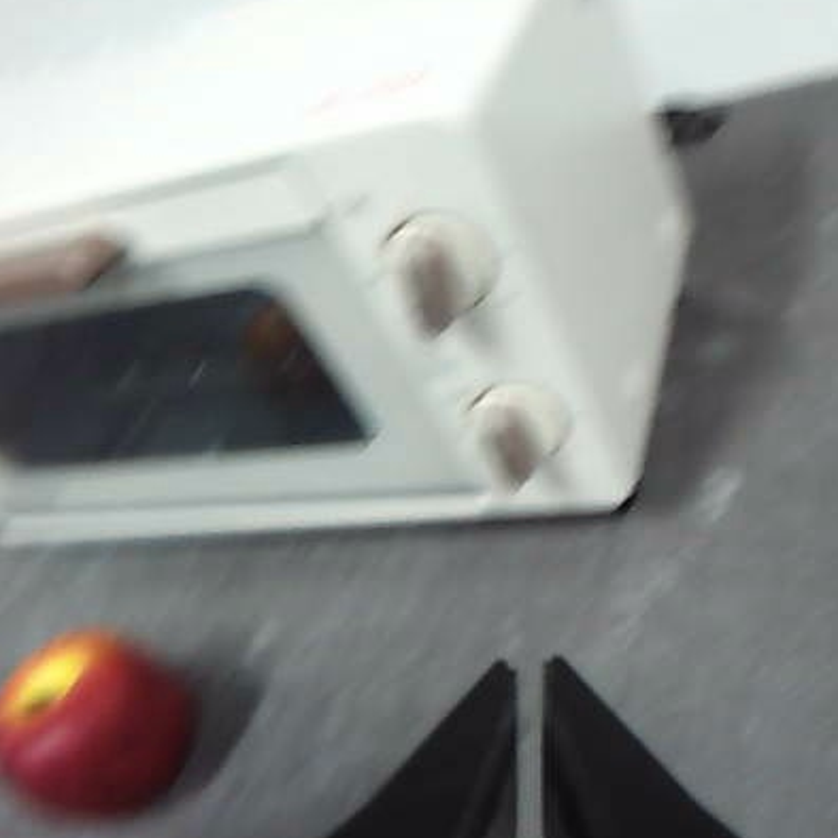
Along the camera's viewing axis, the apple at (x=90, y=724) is 0.358 meters out.
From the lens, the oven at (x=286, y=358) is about 0.377 meters away.
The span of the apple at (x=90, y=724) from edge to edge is 0.075 meters.
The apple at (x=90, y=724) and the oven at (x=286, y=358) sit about 0.155 meters from each other.
